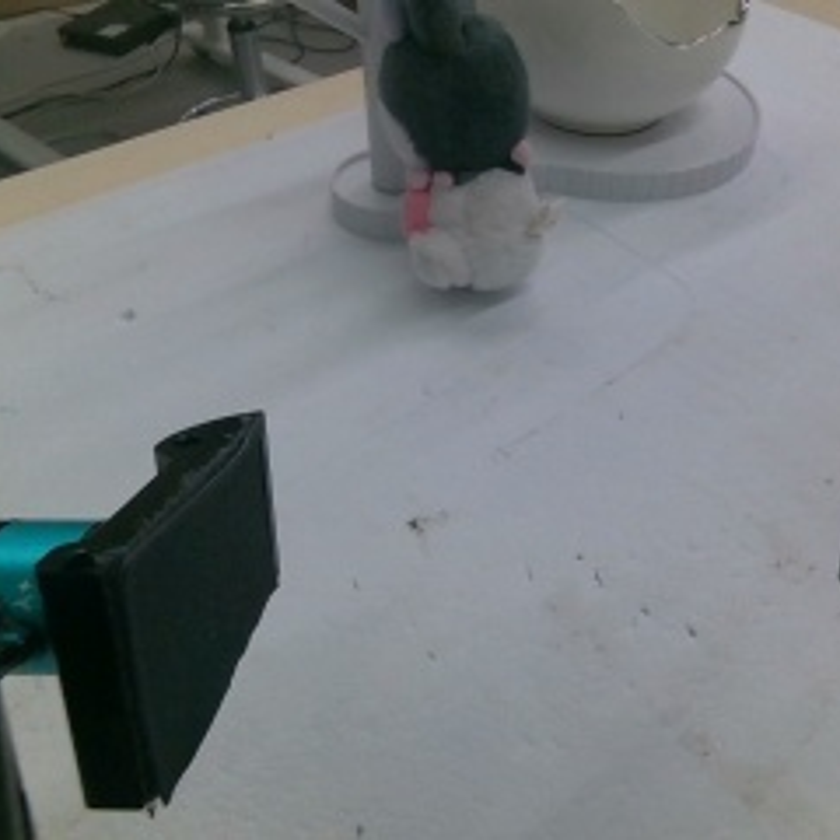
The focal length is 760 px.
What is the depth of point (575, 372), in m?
0.290
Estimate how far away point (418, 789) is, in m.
0.187
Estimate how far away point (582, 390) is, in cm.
28.4
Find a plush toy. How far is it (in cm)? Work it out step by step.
Location: (453, 75)
Endpoints: (405, 153), (525, 132)
Size in pixels = sqrt((525 - 405)^2 + (153 - 132)^2) = 122 px
True size: about 4.5 cm
Depth = focal length * true size / size in pixels = 760 * 4.5 / 122 = 28.0 cm
